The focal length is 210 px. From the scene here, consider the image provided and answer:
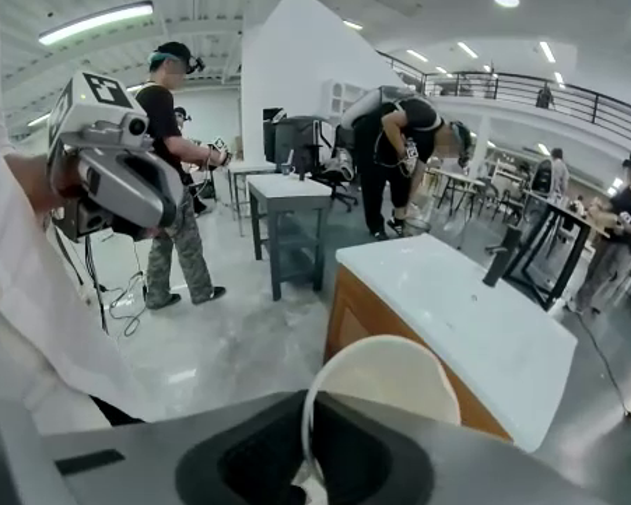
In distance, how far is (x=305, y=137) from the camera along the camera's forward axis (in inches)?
100.42

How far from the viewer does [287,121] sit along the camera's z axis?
2.541 metres

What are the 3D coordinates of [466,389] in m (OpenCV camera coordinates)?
(0.257, 0.220, 0.263)

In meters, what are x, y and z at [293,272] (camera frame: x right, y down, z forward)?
(-0.165, 0.142, 1.540)

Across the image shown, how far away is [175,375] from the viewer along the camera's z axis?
35.40 inches

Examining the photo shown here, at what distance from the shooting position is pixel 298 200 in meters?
1.199

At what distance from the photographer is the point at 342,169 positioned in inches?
101.10

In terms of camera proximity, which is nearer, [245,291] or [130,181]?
[130,181]

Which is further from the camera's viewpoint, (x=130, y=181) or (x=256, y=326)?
(x=256, y=326)

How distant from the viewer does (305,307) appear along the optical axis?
143.8 cm

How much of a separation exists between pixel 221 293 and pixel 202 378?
27.41 inches

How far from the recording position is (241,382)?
920mm

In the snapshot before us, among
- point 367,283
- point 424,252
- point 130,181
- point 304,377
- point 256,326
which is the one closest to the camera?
point 130,181

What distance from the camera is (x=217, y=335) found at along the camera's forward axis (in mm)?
1176

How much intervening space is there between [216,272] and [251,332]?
80.0cm

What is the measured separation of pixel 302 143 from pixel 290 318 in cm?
218.8

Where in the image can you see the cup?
(385, 374)

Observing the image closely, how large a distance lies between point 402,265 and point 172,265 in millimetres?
2051
